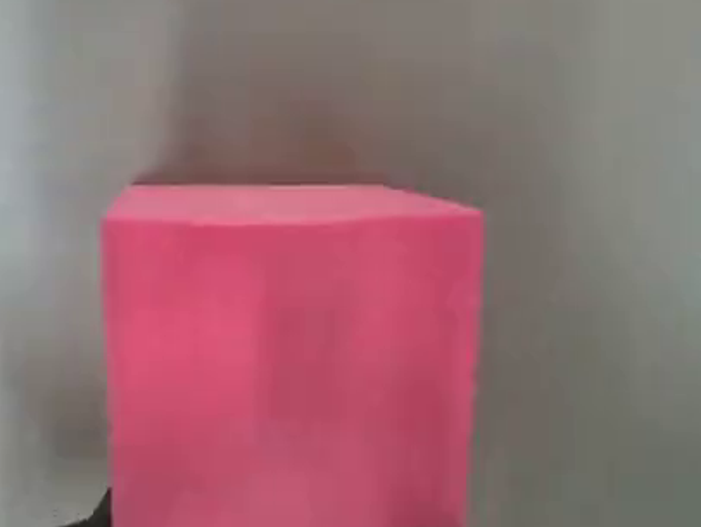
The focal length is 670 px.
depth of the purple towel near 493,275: not in view
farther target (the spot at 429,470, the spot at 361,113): the spot at 361,113
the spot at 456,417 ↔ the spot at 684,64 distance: 13 cm
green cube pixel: not found
